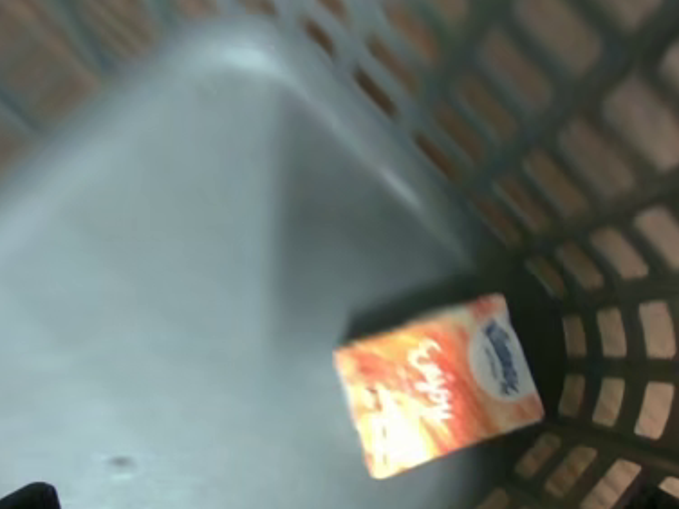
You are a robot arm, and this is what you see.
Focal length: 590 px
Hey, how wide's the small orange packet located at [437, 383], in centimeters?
7.1 centimeters.
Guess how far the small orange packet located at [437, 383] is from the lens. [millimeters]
225 millimeters.
